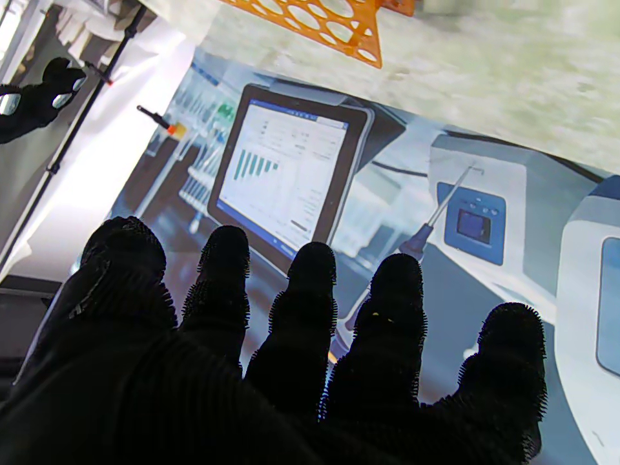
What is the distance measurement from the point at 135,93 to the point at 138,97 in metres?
0.020

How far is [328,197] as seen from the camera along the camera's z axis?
0.724 meters

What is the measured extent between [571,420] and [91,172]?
1447 mm

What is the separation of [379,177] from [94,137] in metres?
1.084

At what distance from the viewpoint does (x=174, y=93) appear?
0.986 metres

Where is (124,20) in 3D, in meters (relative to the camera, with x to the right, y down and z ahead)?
(-0.696, -0.798, 1.254)

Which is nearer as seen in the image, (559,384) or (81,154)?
(559,384)

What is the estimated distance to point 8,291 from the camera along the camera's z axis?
3293mm

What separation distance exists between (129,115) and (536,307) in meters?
1.301

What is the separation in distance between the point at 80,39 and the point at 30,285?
3.007 m

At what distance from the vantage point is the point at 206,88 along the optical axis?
1005 millimetres

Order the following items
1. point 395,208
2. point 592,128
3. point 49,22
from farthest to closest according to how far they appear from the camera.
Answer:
point 49,22 → point 395,208 → point 592,128

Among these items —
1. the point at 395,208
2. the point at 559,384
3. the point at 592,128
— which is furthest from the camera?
the point at 395,208

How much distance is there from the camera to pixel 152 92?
1.144m

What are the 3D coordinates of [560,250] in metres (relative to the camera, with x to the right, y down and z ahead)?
(0.335, 0.024, 0.509)

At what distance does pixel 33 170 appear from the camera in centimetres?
122.3

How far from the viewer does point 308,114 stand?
2.721ft

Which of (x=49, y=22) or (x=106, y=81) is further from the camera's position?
(x=49, y=22)

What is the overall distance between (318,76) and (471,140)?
27.8 cm

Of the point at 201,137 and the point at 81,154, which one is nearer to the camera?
the point at 201,137

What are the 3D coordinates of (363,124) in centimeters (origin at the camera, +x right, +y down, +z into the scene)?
(10.9, -22.3, 74.2)

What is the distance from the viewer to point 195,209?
91.5cm

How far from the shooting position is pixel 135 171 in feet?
3.304
